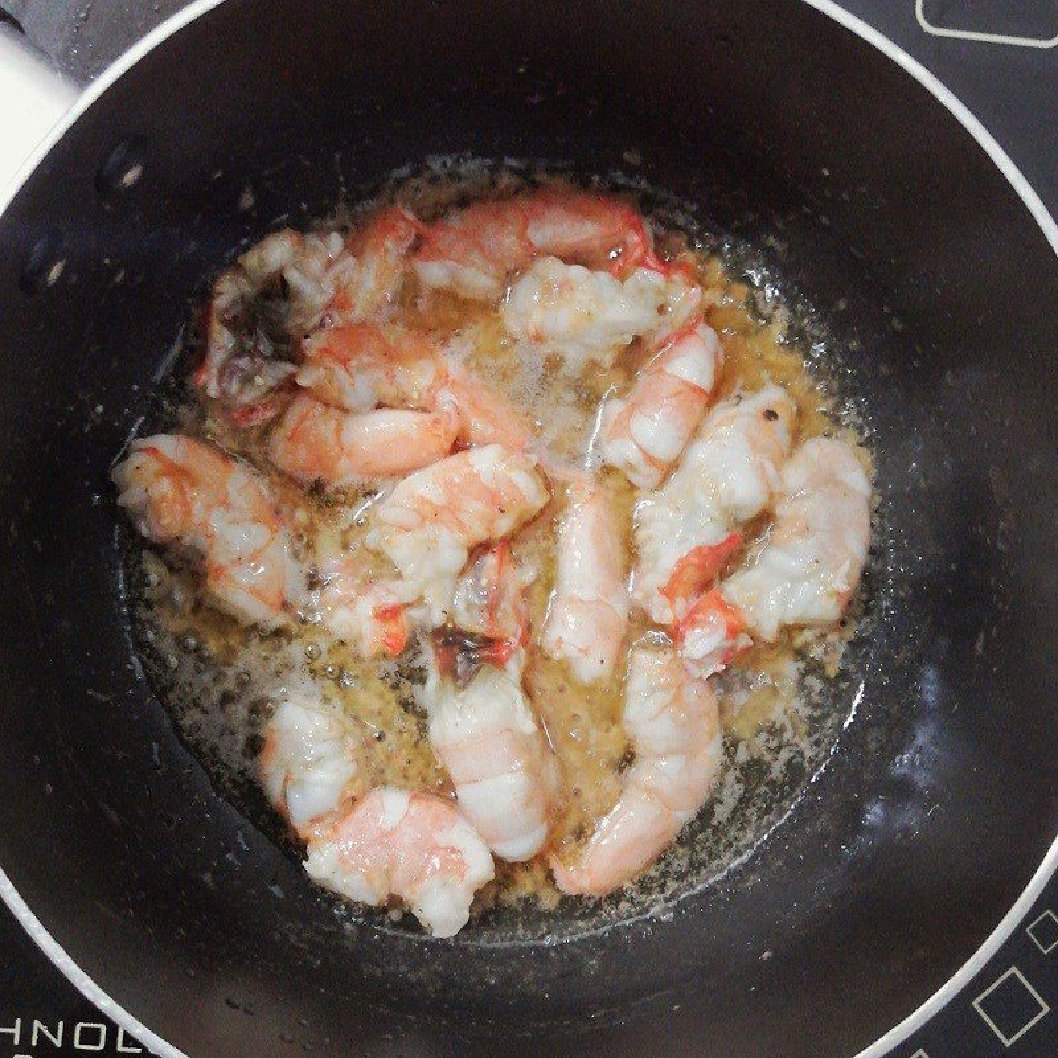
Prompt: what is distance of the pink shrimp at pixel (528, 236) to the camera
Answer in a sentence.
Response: Seen from the camera, the pink shrimp at pixel (528, 236) lies at a depth of 36.5 centimetres.

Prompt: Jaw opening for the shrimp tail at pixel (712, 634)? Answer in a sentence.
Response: The span of the shrimp tail at pixel (712, 634) from edge to edge is 1.6 centimetres.

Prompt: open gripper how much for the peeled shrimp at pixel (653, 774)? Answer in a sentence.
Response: In reality, the peeled shrimp at pixel (653, 774) is 1.7 centimetres wide.

